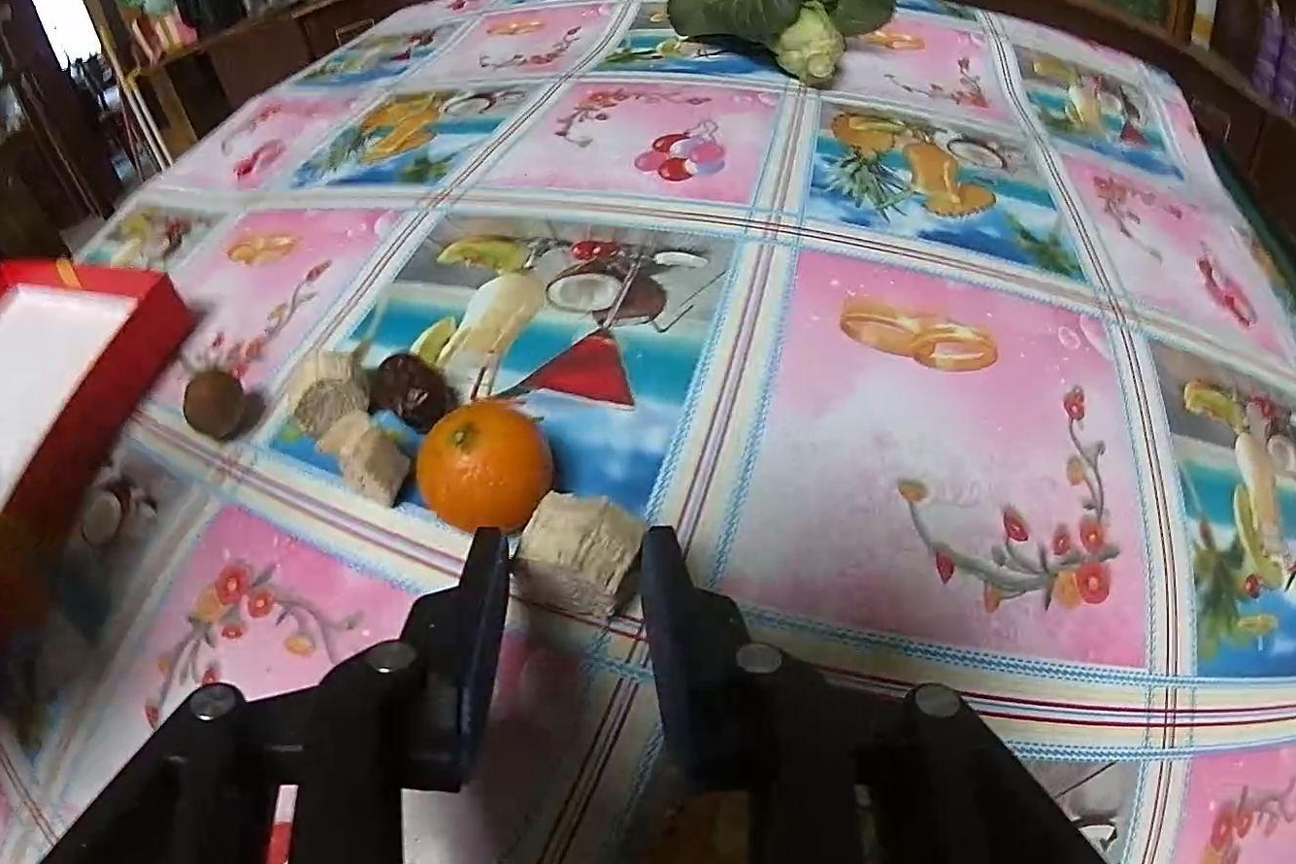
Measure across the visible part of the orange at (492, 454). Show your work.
Real size ≈ 3.1 cm
Opposite edges: (446, 521), (522, 413)
Apparent size = √((522 − 446)² + (521 − 413)²) = 132 px
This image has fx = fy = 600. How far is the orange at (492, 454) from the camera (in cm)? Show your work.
Distance from the camera = focal length × real size / apparent size = 600 × 3.1 / 132 = 14.1 cm
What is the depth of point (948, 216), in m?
0.198
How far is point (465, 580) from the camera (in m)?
0.100
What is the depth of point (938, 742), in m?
0.056
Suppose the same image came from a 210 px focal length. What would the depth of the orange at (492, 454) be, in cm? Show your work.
Distance from the camera = focal length × real size / apparent size = 210 × 3.1 / 132 = 4.9 cm
